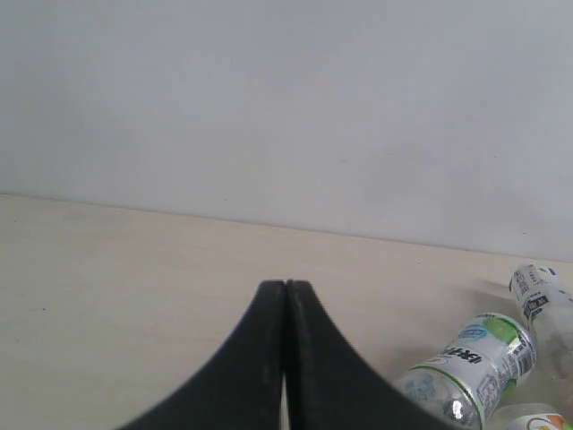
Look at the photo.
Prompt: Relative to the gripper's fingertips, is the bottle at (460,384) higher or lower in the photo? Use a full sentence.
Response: The bottle at (460,384) is lower in the photo.

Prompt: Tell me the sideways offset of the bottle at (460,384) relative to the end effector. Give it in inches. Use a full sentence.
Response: Measured left/right from the fingertips, the bottle at (460,384) sits 5.3 inches to the right.

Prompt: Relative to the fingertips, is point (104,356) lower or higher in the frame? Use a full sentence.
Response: Point (104,356) is lower in the frame.

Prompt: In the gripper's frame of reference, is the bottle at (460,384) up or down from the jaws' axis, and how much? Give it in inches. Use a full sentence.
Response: In the gripper's frame, the vertical correction needed to align with the bottle at (460,384) is 7.3 inches down.

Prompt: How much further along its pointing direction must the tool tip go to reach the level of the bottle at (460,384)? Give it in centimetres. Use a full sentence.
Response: Along the gripper's pointing direction, the bottle at (460,384) lies ahead of the fingertips by 17.0 centimetres.

